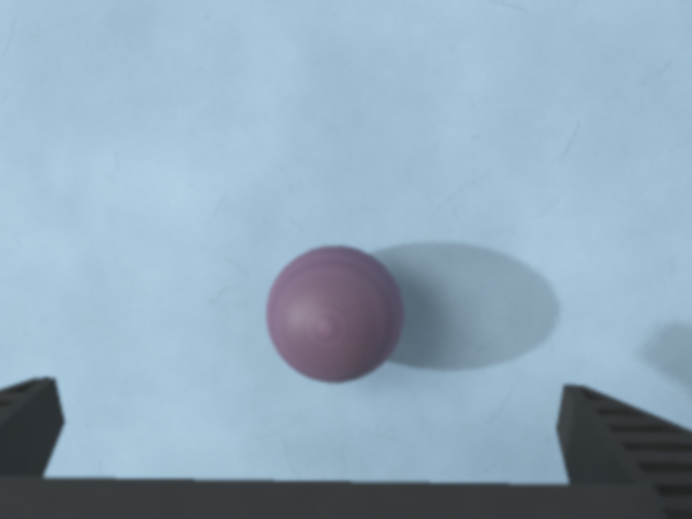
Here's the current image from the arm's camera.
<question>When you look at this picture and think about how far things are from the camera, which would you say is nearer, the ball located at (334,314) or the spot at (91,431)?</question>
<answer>the ball located at (334,314)</answer>
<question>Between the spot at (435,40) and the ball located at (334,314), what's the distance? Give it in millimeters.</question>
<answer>roughly 88 millimeters</answer>
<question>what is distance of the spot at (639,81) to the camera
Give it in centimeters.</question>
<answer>roughly 21.7 centimeters</answer>
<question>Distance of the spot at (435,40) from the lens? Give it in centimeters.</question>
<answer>roughly 22.2 centimeters</answer>
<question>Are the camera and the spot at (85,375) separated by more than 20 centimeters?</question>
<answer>yes</answer>
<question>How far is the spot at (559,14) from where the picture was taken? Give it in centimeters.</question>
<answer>roughly 21.8 centimeters</answer>
